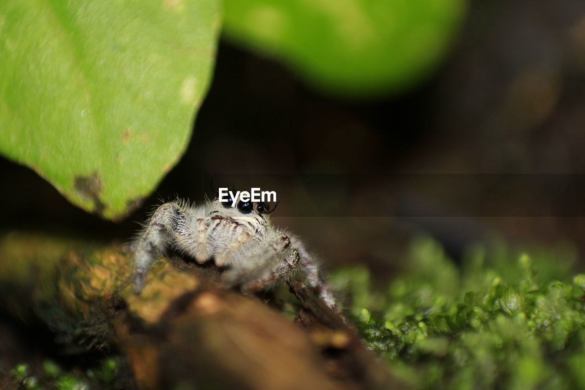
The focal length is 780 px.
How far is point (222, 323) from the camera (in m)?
0.043
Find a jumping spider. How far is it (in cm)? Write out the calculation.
Location: (229, 244)
Edge pixels: (146, 227), (318, 267)
Size in the image = sqrt((318 - 146)**2 + (267 - 227)**2) = 177 px
Actual size ~ 1.2 cm
Distance from the camera = focal length * actual size / size in the image = 780 * 1.2 / 177 = 5.3 cm
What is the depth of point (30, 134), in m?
0.054
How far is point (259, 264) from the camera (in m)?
0.050
